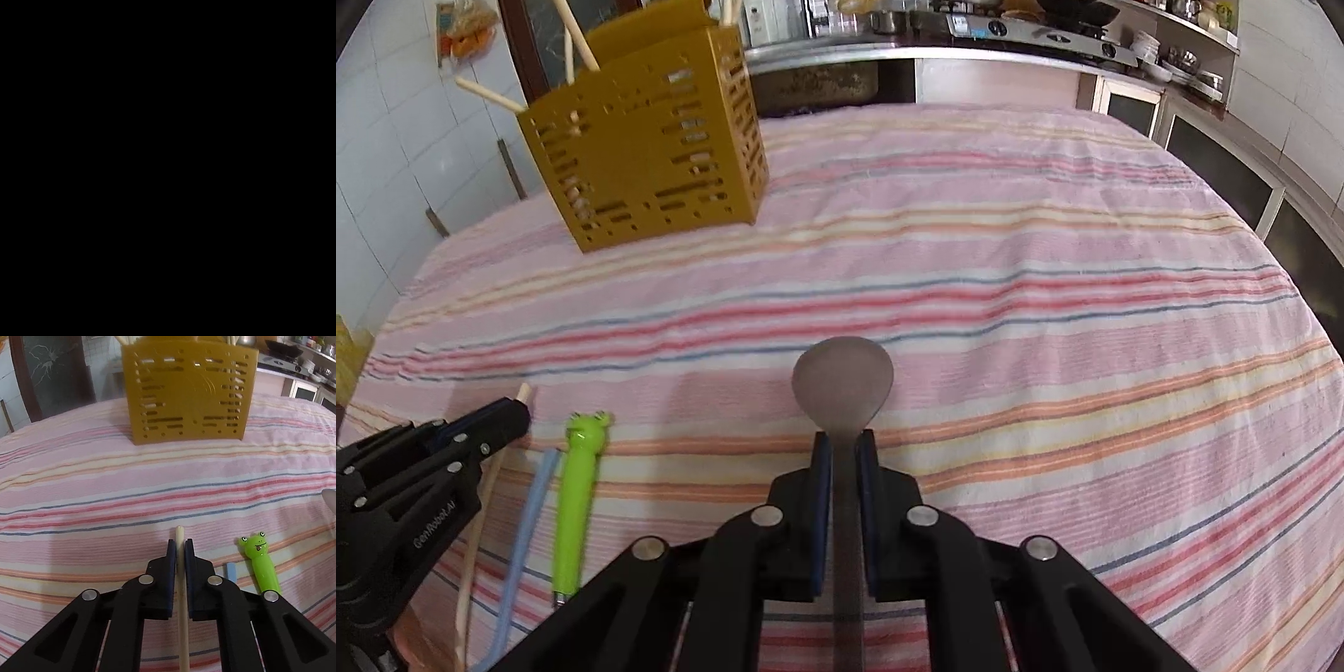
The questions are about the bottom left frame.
how far is it the yellow holder at (190, 398) to the striped desk at (92, 496)
A rough figure will do. Don't use digits.
Answer: Fifteen centimetres.
Report the depth value at the striped desk at (92, 496). A rough figure will do. Don't use digits.
Answer: Seventeen centimetres.
Which one is closer to the lens, the yellow holder at (190, 398) or the green frog-headed utensil at (261, 563), in this image?
Answer: The green frog-headed utensil.
How far is the point at (52, 444) from me, looking through this camera? A rough figure will do. Don't use digits.
Answer: Twenty-three centimetres.
Next, the distance between the point at (123, 633) and the green frog-headed utensil at (261, 563). A rough figure will do. Don't use digits.
Answer: Ten centimetres.
how far behind the point at (204, 587), depth-wise, is the point at (108, 436)? A rough figure will do. Don't use digits.
Answer: Sixteen centimetres.
